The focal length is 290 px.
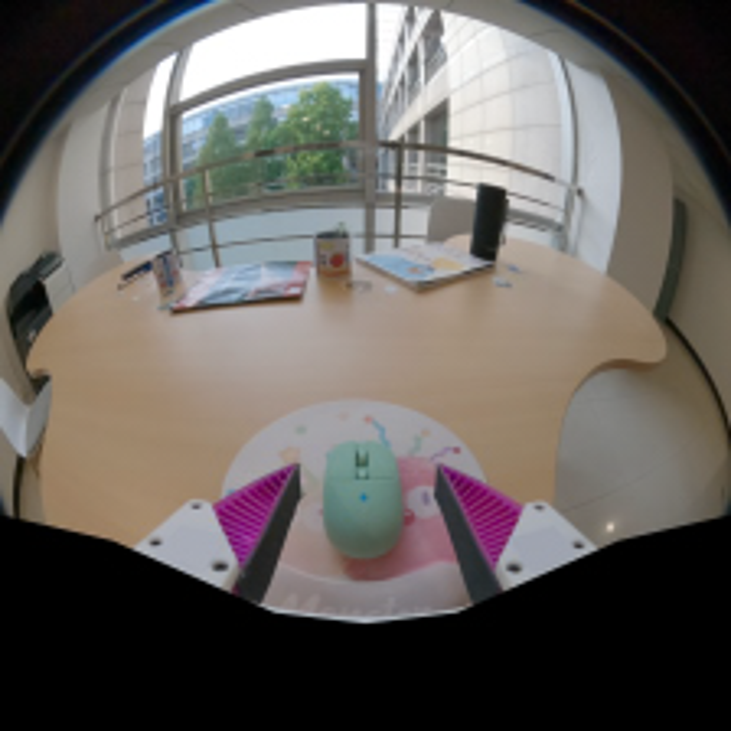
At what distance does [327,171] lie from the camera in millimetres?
1561

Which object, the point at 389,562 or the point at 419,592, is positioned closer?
the point at 419,592

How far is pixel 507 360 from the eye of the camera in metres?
0.360

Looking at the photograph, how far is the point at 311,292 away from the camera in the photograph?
0.506m

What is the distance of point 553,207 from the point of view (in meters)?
1.583

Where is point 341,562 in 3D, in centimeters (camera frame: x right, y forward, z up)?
(-1.8, 17.0, -14.4)

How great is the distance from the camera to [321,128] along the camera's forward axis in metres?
1.349

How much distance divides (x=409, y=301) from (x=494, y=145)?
7.950 ft

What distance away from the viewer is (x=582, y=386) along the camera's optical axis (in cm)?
32.9

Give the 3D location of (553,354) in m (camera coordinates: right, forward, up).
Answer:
(0.291, 0.375, 0.016)

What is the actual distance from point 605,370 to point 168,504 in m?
0.642

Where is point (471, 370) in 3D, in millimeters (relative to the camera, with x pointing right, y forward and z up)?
(133, 343, -7)

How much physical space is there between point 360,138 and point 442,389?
72.53 inches

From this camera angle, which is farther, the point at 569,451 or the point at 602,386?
the point at 602,386

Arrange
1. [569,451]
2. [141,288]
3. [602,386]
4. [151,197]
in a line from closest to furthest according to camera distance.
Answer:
[569,451] → [602,386] → [141,288] → [151,197]

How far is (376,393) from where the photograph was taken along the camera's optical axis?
313 mm

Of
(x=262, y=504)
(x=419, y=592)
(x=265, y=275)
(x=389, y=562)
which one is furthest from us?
(x=265, y=275)

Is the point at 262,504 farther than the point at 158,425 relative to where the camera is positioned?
No

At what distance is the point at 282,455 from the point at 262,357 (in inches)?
6.29

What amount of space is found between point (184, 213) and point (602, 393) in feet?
8.357

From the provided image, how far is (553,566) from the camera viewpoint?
0.178 feet

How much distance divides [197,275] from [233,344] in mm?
387

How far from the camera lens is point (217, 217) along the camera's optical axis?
5.410 feet
